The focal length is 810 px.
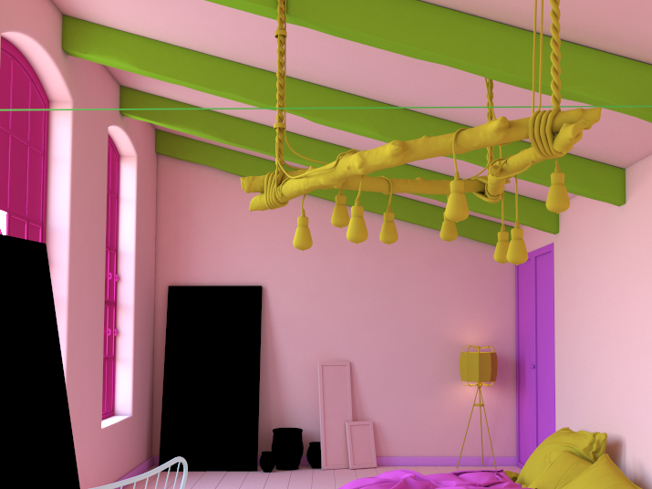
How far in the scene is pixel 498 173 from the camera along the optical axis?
3893 millimetres

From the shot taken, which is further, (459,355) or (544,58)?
(459,355)

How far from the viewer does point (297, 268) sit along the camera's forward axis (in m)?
10.1

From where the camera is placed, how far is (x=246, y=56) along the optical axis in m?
6.32

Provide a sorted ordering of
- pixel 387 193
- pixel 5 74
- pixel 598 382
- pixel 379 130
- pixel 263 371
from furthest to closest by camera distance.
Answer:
pixel 263 371, pixel 598 382, pixel 379 130, pixel 5 74, pixel 387 193

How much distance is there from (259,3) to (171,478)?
19.8 ft

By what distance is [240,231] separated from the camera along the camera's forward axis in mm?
10107

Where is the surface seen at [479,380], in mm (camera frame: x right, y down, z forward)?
(1801, 1602, 9399)

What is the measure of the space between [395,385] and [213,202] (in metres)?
3.20

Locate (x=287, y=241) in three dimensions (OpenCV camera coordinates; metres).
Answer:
(-0.48, -0.04, 10.10)

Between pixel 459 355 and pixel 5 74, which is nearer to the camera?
pixel 5 74

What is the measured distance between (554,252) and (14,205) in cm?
524

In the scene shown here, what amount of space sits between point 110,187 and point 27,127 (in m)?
2.43

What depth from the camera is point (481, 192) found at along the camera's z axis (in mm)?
4755

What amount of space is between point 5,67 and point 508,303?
6435 millimetres

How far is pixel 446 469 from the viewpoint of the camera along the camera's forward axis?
9.53m

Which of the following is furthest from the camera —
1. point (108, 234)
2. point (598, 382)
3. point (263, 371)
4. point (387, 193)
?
point (263, 371)

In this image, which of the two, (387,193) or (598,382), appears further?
(598,382)

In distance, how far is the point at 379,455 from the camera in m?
9.80

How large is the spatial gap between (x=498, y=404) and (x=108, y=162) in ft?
17.7

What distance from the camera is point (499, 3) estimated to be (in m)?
4.29

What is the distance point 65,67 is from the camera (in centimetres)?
663

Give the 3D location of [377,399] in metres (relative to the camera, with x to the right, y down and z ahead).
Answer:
(0.63, 1.91, 9.88)
